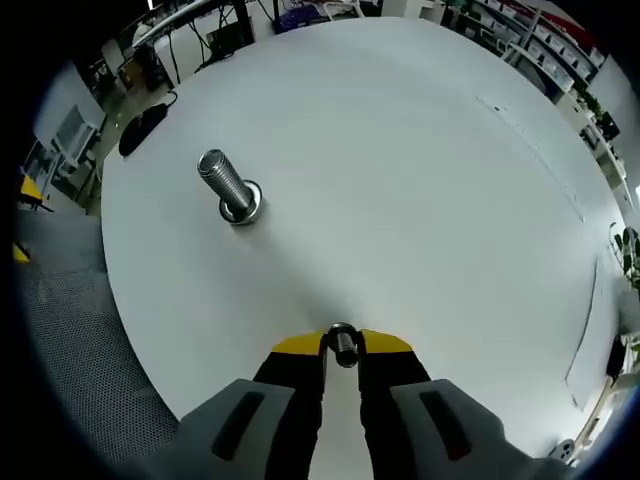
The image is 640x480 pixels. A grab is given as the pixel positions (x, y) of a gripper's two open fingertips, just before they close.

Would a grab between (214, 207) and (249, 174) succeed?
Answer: Yes

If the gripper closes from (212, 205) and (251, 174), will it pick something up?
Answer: Yes

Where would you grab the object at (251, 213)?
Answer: [[208, 209], [253, 169]]

